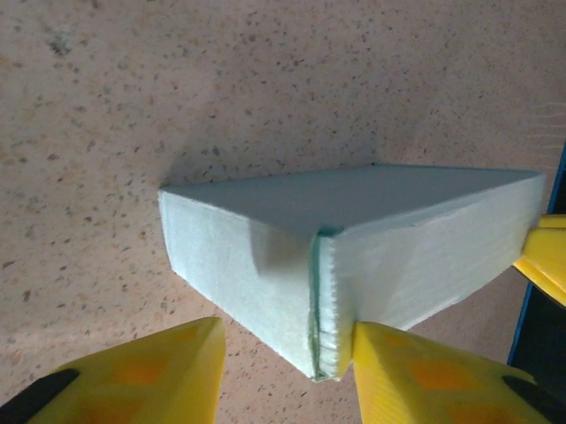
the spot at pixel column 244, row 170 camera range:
0.18 metres
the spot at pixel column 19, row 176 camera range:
0.12 metres
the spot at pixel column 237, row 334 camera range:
0.20 metres
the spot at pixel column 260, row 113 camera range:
0.18 metres
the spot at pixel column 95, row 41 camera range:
0.13 metres
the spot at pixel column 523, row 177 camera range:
0.16 metres
